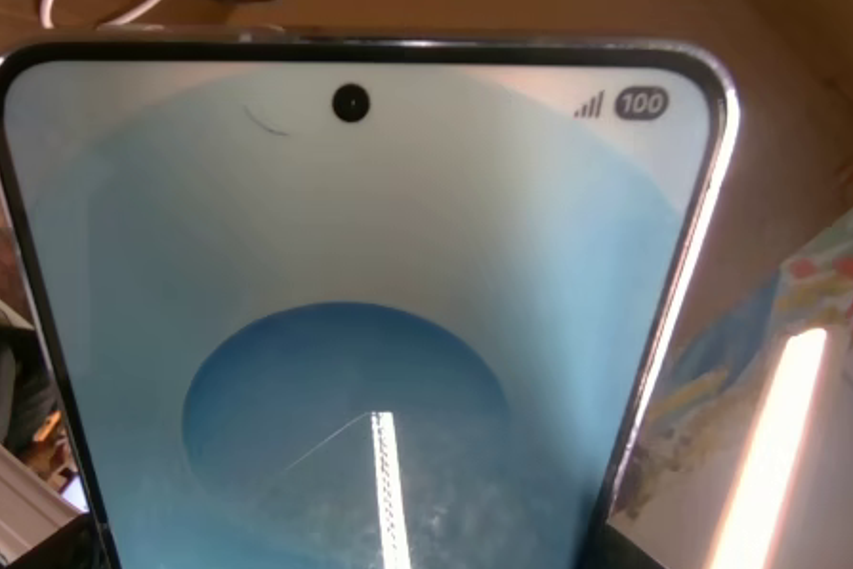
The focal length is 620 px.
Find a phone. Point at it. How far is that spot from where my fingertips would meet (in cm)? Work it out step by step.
Where the fingertips would meet: pixel (338, 547), depth ≈ 9.5 cm
Phone: pixel (363, 231), depth ≈ 6.4 cm
Forward = object depth - fingertip depth = 6.4 - 9.5 = -3.1 cm
Right of the fingertips ≈ 0.3 cm
Down from the fingertips ≈ -4.4 cm
Straight-line distance = sqrt(forward^2 + right^2 + down^2) = sqrt((-3.1)^2 + 0.3^2 + (-4.4)^2) = 5.4 cm
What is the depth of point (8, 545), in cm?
41.6
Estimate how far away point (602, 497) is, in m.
0.080
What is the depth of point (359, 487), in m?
0.081
